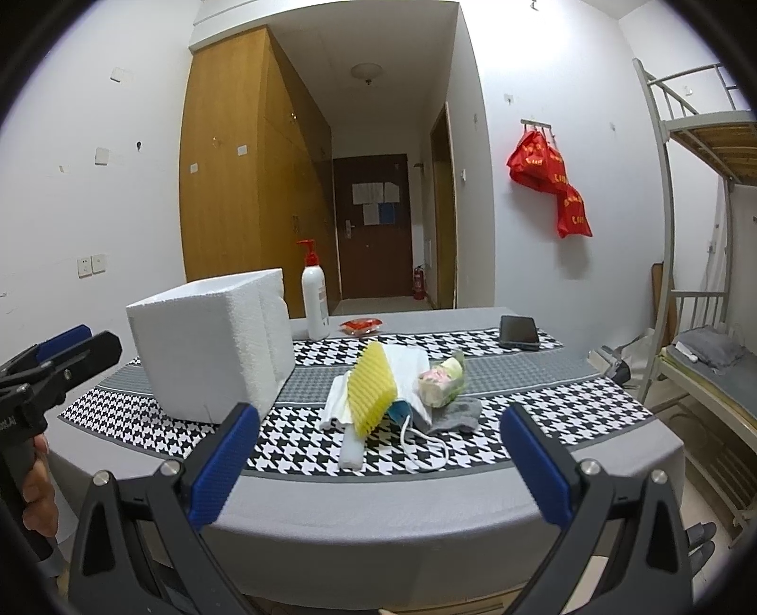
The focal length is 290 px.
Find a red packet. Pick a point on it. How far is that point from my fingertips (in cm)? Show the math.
Where the fingertips would meet: pixel (381, 402), depth ≈ 12.9 cm
Red packet: pixel (361, 325), depth ≈ 58.6 cm
Ahead = object depth - fingertip depth = 58.6 - 12.9 = 45.7 cm
Right of the fingertips ≈ -3.7 cm
Down from the fingertips ≈ -3.0 cm
Straight-line distance = sqrt(ahead^2 + right^2 + down^2) = sqrt(45.7^2 + (-3.7)^2 + (-3.0)^2) = 45.9 cm
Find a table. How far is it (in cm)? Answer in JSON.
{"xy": [473, 511], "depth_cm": 18.5}
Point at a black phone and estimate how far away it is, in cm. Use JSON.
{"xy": [519, 332], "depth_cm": 51.5}
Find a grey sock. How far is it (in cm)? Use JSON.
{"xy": [457, 414], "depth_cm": 29.5}
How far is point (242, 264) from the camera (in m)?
1.553
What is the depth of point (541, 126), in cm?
115.7
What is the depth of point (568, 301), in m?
1.456
